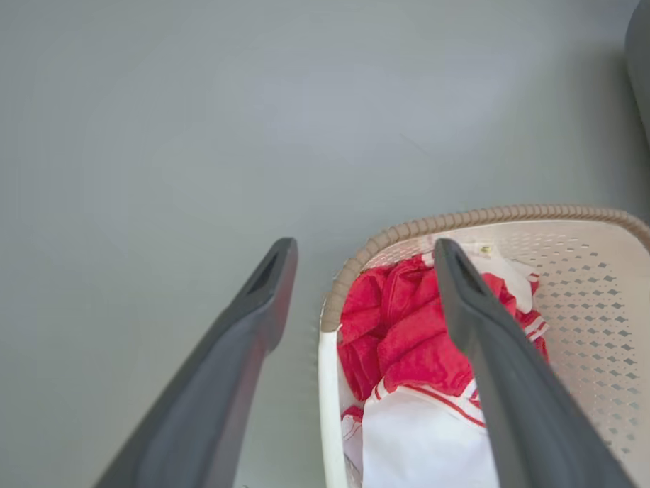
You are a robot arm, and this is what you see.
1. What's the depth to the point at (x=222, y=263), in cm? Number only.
30.6
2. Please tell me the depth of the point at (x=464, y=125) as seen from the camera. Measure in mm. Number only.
382
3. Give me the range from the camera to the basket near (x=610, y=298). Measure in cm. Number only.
26.7
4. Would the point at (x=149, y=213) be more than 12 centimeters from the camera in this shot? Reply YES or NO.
YES
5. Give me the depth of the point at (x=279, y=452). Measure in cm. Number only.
29.2
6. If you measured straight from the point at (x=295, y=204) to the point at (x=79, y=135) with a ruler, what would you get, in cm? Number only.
18.8
